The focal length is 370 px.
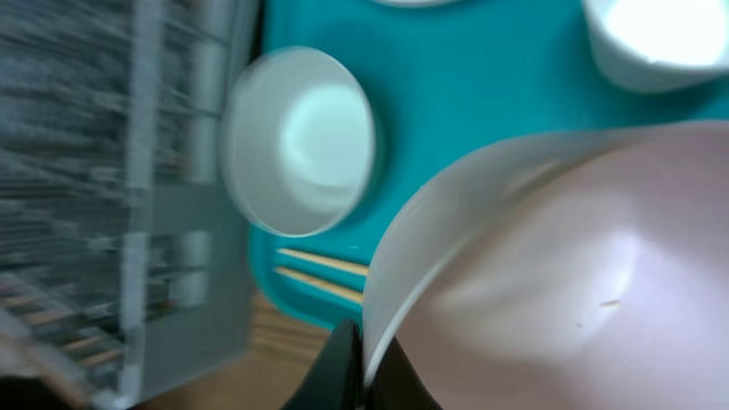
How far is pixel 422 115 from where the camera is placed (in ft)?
0.805

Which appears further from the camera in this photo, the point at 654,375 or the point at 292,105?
the point at 292,105

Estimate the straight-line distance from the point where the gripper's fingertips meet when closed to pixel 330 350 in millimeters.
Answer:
22

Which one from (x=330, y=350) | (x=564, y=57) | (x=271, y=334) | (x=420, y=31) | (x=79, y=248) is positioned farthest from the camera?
(x=79, y=248)

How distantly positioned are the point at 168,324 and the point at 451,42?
27.5 centimetres

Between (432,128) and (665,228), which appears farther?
(432,128)

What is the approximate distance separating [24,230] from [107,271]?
0.197 m

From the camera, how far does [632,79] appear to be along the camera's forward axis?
0.614 feet

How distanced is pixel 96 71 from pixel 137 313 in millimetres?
304

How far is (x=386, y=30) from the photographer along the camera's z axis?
0.254 m

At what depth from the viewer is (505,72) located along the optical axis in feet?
0.718

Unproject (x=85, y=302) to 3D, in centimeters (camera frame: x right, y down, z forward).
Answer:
(-28.9, 10.4, 38.4)

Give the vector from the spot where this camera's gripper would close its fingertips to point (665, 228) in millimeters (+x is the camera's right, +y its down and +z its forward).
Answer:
(97, -27, 21)

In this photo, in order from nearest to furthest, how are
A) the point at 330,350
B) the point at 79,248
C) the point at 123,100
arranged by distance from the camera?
the point at 330,350, the point at 123,100, the point at 79,248

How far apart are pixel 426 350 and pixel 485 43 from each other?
0.186 m

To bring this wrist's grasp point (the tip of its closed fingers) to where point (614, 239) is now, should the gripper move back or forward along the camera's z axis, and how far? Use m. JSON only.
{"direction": "forward", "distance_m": 0.028}

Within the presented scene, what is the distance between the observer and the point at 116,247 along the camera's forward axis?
401mm

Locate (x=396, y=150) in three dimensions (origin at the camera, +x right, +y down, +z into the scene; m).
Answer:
(0.025, -0.036, 0.256)

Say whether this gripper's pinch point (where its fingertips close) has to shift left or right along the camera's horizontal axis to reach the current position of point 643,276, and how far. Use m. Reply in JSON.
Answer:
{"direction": "right", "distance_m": 0.094}

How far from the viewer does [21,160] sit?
494 millimetres

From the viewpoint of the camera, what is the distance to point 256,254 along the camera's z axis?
0.996 feet

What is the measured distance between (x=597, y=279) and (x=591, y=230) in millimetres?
18

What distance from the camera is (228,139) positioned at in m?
0.265

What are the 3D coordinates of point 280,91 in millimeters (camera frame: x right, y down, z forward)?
(-59, -81, 269)

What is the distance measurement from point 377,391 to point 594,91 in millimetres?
206

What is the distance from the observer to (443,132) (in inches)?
9.40

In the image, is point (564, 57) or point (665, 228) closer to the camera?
point (665, 228)
